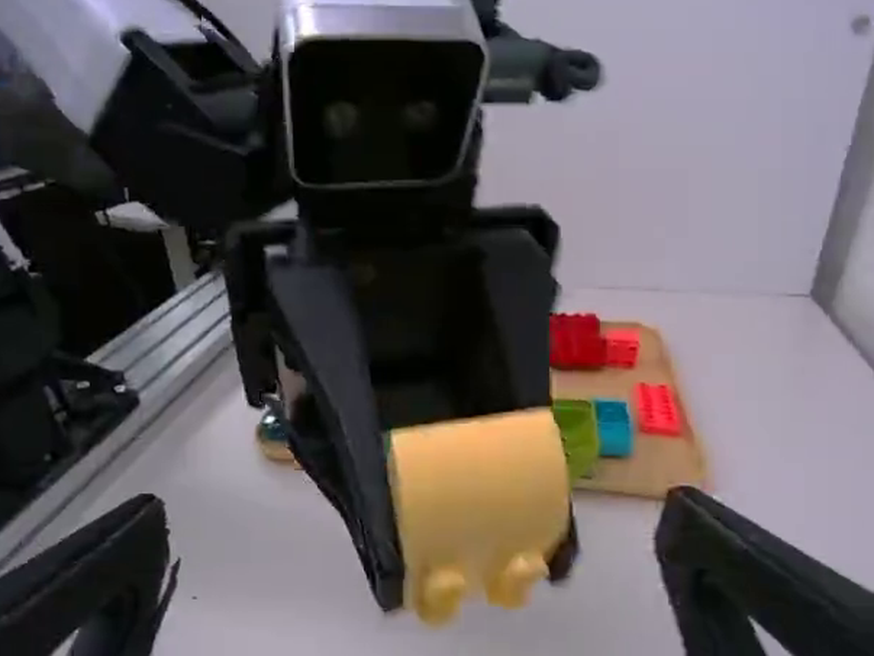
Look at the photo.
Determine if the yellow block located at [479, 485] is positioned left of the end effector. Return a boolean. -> False
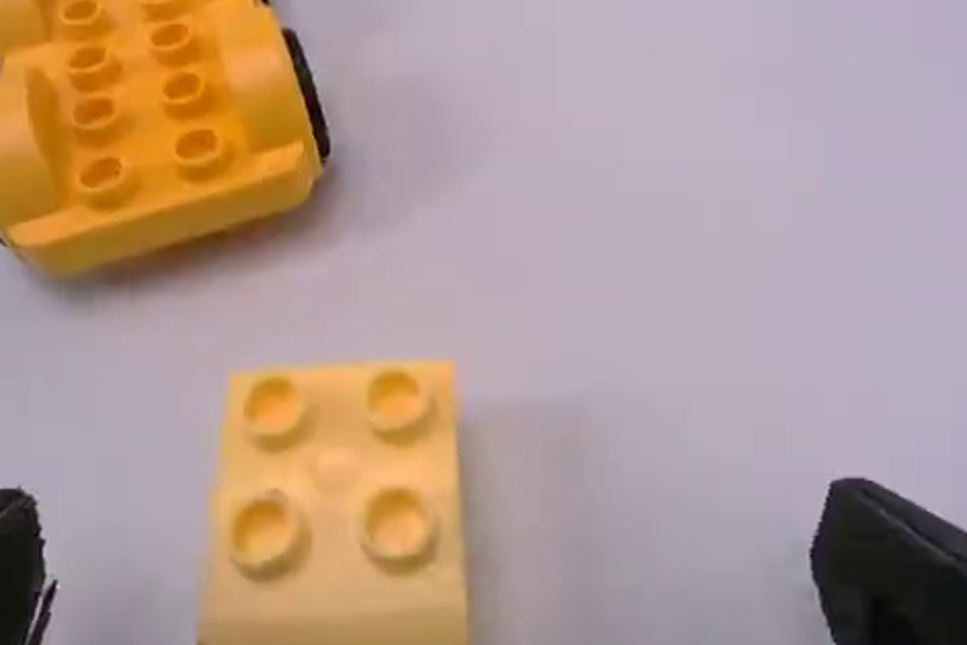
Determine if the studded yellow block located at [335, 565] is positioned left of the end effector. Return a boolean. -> True
